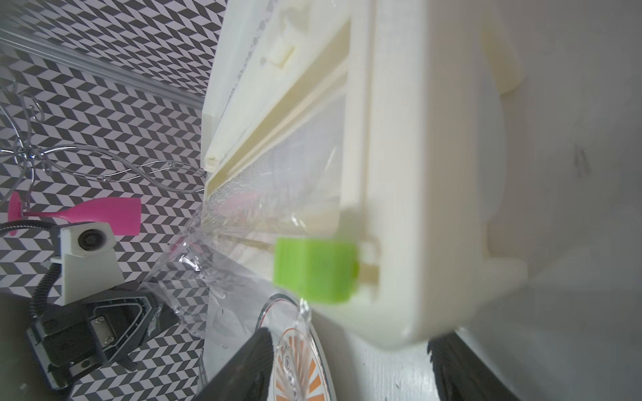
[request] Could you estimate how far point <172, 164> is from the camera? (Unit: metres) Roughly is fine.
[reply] 0.71 metres
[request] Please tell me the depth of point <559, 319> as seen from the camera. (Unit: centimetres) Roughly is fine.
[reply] 8 centimetres
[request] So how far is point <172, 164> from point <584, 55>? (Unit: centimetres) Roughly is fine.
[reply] 86 centimetres
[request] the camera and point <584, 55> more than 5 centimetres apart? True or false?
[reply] True
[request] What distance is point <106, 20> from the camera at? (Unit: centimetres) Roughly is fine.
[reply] 48 centimetres
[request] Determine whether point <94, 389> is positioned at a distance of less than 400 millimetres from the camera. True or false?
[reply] False
